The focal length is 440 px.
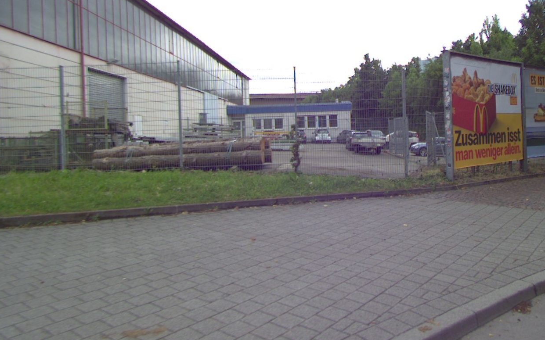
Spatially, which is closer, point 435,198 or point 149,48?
point 435,198

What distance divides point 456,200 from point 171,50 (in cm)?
2795

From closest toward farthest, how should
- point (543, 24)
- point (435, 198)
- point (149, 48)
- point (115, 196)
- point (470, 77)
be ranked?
point (115, 196), point (435, 198), point (470, 77), point (149, 48), point (543, 24)

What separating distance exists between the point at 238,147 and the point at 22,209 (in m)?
4.70

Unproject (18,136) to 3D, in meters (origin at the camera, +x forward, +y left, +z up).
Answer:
(15.17, 8.19, 1.10)

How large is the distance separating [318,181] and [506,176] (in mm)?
5562

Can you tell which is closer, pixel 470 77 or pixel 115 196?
pixel 115 196

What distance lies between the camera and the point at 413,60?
59354 mm

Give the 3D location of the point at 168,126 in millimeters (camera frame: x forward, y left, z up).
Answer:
(30926, 7093, 2978)

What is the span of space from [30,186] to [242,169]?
12.4ft

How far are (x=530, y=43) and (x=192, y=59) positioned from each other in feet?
88.6

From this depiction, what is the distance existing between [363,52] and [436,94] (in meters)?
58.8

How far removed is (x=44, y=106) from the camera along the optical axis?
17633 millimetres

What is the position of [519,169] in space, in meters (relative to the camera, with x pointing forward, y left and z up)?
(11.50, -6.88, -0.01)

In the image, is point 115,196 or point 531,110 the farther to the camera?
point 531,110

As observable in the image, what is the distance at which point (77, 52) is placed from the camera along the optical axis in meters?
19.9

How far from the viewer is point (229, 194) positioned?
7.80 metres

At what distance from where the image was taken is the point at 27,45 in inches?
654

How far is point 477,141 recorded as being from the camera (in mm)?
10140

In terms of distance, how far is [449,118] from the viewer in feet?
31.4

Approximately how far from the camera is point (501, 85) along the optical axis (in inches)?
422

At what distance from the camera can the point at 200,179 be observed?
8.60 m

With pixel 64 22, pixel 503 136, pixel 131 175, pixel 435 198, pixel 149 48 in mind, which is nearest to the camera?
pixel 435 198
